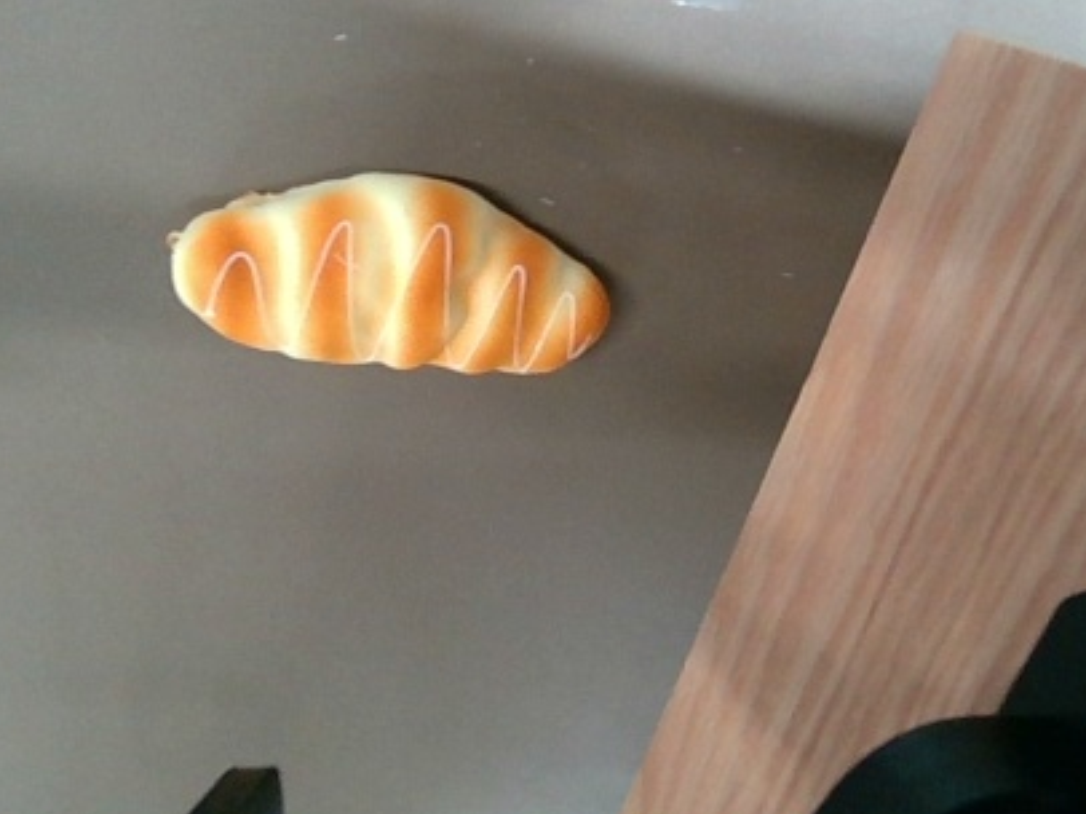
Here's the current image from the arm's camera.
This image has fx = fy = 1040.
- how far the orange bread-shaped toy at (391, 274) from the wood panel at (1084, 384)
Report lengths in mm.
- 216 mm
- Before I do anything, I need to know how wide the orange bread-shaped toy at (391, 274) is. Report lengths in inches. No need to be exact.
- 2 in
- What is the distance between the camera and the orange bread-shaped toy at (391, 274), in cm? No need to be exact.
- 31 cm
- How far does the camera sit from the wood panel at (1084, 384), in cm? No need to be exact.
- 15 cm
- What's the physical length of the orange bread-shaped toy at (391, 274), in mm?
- 135 mm
